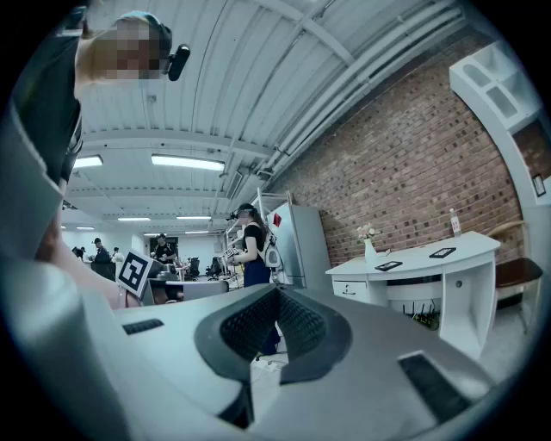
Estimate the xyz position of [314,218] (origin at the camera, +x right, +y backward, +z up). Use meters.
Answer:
(0.537, -1.693, -0.033)

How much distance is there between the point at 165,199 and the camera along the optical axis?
3.146 m

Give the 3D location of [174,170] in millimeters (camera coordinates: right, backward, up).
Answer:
(-2281, -2415, 1020)

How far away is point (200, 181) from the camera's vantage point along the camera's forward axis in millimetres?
3022

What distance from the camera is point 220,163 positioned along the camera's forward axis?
2.052 m

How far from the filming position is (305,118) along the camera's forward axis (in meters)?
1.437

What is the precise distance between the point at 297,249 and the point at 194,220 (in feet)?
13.575

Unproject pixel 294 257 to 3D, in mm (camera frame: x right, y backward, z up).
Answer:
(215, -1399, -473)

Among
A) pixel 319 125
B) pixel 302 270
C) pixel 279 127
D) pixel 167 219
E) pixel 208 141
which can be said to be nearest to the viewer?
pixel 302 270

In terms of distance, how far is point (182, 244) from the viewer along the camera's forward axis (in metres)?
4.179

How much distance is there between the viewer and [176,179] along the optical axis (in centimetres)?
270.4

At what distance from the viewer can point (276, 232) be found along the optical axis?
1688mm

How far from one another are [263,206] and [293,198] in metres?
0.668

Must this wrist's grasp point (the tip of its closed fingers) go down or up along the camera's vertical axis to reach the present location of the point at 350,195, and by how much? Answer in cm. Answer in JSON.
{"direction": "up", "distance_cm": 30.6}

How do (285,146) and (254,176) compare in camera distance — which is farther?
(254,176)

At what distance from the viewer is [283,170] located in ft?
8.660

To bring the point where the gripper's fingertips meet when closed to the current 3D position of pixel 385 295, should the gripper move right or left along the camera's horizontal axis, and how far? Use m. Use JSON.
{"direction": "right", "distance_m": 1.040}

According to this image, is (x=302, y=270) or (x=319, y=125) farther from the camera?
(x=319, y=125)

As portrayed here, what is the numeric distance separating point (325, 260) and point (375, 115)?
74.35 inches

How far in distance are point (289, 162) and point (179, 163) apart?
78.48 inches

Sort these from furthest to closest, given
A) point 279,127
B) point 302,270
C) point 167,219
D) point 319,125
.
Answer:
point 167,219 → point 279,127 → point 319,125 → point 302,270

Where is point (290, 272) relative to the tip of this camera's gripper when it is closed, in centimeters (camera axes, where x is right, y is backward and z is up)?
(19.2, -133.4, -61.6)

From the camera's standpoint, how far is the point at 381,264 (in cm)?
71.4

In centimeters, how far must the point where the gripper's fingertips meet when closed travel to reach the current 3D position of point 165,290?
18.1

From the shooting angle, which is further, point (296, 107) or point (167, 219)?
point (167, 219)

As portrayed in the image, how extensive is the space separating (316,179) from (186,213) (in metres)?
4.423

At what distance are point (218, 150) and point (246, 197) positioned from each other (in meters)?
1.624
